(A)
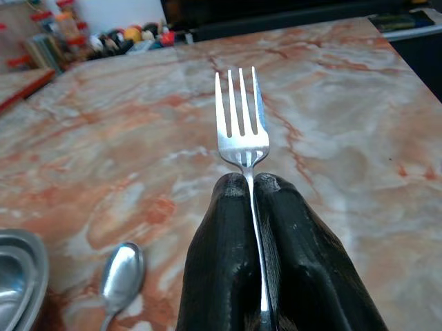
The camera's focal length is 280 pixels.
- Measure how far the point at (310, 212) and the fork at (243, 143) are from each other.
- 2.3 inches.
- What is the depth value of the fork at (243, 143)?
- 4.9 inches.
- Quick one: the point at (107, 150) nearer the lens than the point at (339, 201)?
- No.
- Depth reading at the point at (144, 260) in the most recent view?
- 10.1 inches.
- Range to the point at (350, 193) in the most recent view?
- 11.0 inches.
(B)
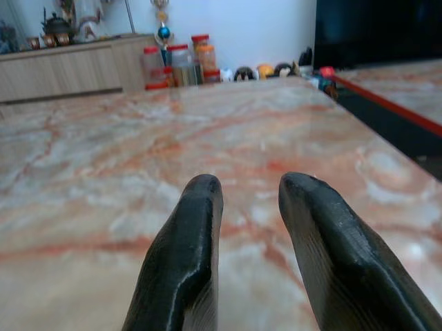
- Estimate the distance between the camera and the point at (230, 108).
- 25.1 inches.
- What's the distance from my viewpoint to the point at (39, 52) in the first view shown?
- 55.1 inches.
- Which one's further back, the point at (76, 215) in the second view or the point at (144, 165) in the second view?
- The point at (144, 165) in the second view.
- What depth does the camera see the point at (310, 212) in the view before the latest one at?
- 2.8 inches.
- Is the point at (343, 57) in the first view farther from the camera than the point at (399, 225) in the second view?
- Yes.
